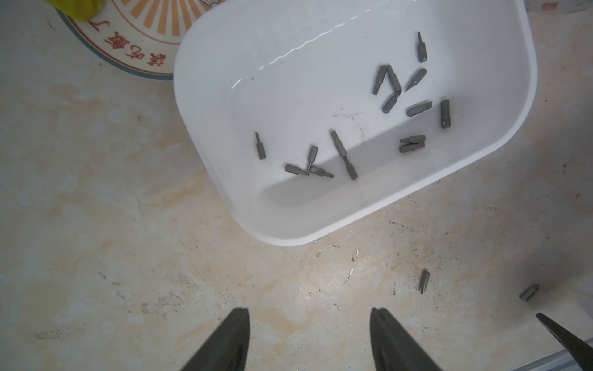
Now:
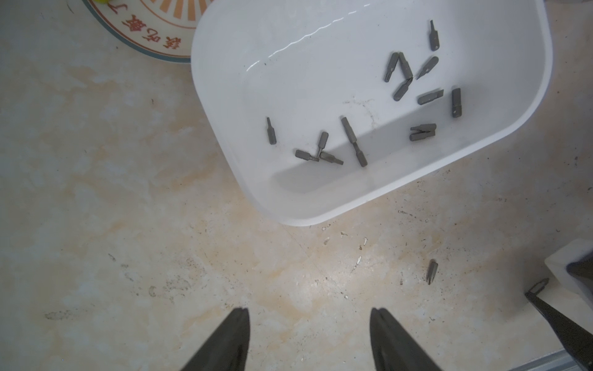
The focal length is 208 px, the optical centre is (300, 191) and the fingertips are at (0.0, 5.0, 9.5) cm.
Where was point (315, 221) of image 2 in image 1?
[305, 239]
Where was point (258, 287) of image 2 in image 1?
[251, 301]
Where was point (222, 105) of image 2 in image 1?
[207, 124]
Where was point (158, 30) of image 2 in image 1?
[142, 46]
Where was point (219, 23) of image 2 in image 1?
[202, 44]
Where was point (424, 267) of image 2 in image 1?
[416, 277]
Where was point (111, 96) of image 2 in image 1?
[96, 114]
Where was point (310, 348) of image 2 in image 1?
[305, 360]
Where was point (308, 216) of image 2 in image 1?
[297, 234]
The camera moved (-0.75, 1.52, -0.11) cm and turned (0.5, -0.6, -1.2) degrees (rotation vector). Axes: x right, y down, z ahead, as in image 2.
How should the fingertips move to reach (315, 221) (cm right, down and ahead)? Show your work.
Same point in image 1: (305, 239)
Lens distortion: small
Corrected for the turn = (305, 239) rotated by (-0.5, 0.6, 1.2) degrees = (306, 241)
Parallax in y = 241 - 221 = 20 px
Pixels from centre = 241 - 191 = 50 px
Depth = (focal length · move down - pixels from centre · move ahead) / parallax = (208 · 1.52 - 50 · (-0.11)) / 20 = (316.16 - (-5.5)) / 20 = 321.66 / 20 = 16.1 cm
Right of the camera = (x - centre x) · depth / focal length = (315 - 300) · 16.1 / 208 = 1.2 cm
Down from the camera = (y - centre y) · depth / focal length = (221 - 191) · 16.1 / 208 = 2.3 cm
Offset = (right, down, depth) - fingertips = (1.2, 2.3, 16.1) - (0.0, 5.0, 9.5) = (1.2, -2.7, 6.6) cm
Would the fingertips close on that exact spot? no
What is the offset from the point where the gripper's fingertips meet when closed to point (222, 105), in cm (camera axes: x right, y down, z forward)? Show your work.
Same point in image 1: (207, 124)
Lens distortion: small
Corrected for the turn = (207, 124) rotated by (-0.5, 0.6, 1.2) degrees = (211, 124)
Parallax in y = 124 - 105 = 19 px
Pixels from centre = 124 - 191 = -67 px
Depth = (focal length · move down - pixels from centre · move ahead) / parallax = (208 · 1.52 - (-67) · (-0.11)) / 19 = (316.16 - 7.37) / 19 = 308.79 / 19 = 16.3 cm
Right of the camera ≈ -6.2 cm
Down from the camera ≈ -6.3 cm
Offset = (right, down, depth) - fingertips = (-6.2, -6.3, 16.3) - (0.0, 5.0, 9.5) = (-6.2, -11.3, 6.8) cm
Would the fingertips close on that exact spot? no
